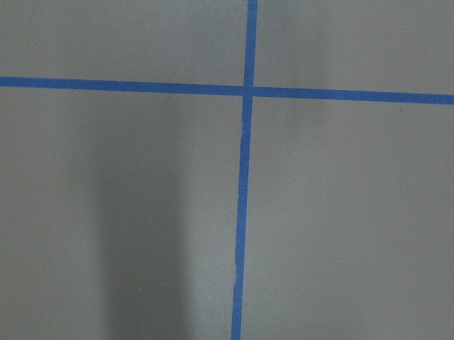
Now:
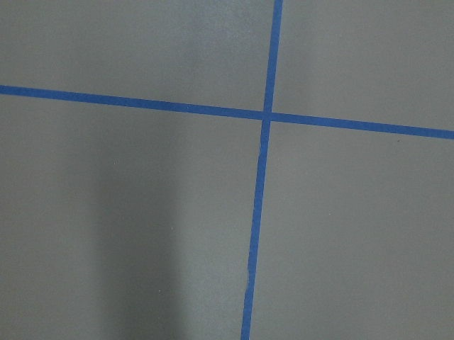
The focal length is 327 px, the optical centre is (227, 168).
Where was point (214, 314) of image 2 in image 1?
[201, 311]
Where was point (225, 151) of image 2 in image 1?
[203, 133]
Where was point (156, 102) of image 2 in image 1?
[123, 82]
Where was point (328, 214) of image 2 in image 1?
[323, 198]
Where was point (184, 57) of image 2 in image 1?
[151, 29]
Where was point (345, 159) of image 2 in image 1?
[340, 135]
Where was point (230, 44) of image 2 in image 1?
[201, 10]
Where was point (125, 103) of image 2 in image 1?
[89, 86]
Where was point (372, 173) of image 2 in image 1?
[371, 150]
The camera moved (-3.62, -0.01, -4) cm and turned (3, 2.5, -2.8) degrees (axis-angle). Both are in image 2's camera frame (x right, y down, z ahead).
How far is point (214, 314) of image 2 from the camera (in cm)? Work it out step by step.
Same point in image 1: (201, 311)
Lens distortion: small
Corrected for the turn = (201, 311) rotated by (-3, -2.5, 2.8) degrees = (178, 331)
Parallax in x = 178 - 214 = -36 px
Pixels from centre = 178 - 227 = -49 px
Depth = (focal length * move right - pixels from centre * move ahead) / parallax = (327 * (-3.62) - (-49) * (-4)) / (-36) = (-1183.74 - 196) / (-36) = -1379.74 / (-36) = 38.3 cm
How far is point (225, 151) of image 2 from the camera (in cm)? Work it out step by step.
Same point in image 1: (203, 133)
Lens distortion: small
Corrected for the turn = (203, 133) rotated by (-3, -2.5, 2.8) degrees = (190, 149)
Parallax in x = 190 - 225 = -35 px
Pixels from centre = 190 - 227 = -37 px
Depth = (focal length * move right - pixels from centre * move ahead) / parallax = (327 * (-3.62) - (-37) * (-4)) / (-35) = (-1183.74 - 148) / (-35) = -1331.74 / (-35) = 38.0 cm
